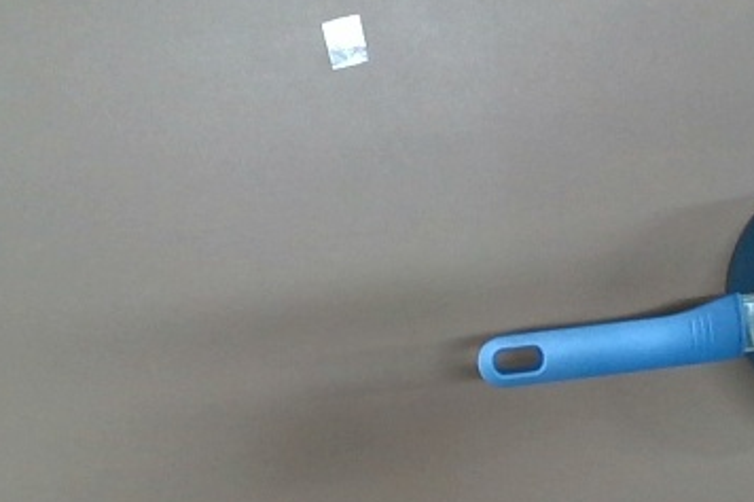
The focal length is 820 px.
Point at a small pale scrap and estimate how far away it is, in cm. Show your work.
Pixel: (342, 43)
Endpoints: (339, 17), (351, 66)
Span in the image = sqrt((351 - 339)^2 + (66 - 17)^2) = 50 px
True span ≈ 3.2 cm
Distance = focal length * true span / span in the image = 820 * 3.2 / 50 = 52.5 cm
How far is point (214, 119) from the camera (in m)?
0.535
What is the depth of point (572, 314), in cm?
55.5
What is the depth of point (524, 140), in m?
0.541
